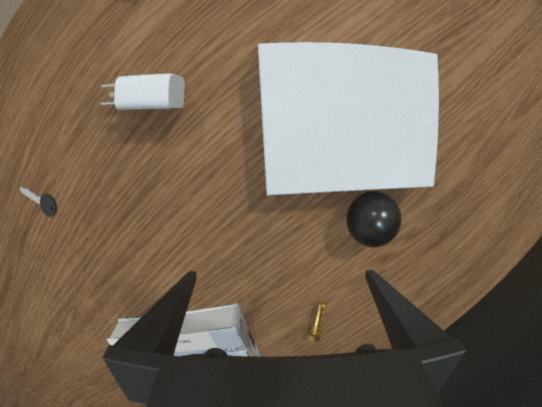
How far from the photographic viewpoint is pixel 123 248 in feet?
0.749

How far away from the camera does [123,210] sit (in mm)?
216

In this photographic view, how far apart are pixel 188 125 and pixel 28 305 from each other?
13.32 inches

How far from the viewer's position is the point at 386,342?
27.7cm

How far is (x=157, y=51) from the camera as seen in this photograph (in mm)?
175

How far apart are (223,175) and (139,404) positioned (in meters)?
0.394

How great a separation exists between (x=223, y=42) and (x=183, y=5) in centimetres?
4.6

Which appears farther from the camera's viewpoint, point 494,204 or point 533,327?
point 533,327

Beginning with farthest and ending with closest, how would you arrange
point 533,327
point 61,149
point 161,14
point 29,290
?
point 533,327, point 29,290, point 61,149, point 161,14

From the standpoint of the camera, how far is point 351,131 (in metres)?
0.170

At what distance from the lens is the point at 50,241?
0.226m

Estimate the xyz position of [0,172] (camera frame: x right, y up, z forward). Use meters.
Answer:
(-0.293, 0.033, 0.198)

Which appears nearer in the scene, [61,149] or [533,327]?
[61,149]

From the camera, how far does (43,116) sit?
185 mm

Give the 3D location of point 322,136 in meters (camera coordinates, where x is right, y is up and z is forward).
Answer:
(0.032, 0.042, 0.171)

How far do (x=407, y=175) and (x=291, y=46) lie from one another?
11.7 centimetres

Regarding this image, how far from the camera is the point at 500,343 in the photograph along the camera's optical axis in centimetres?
34.4
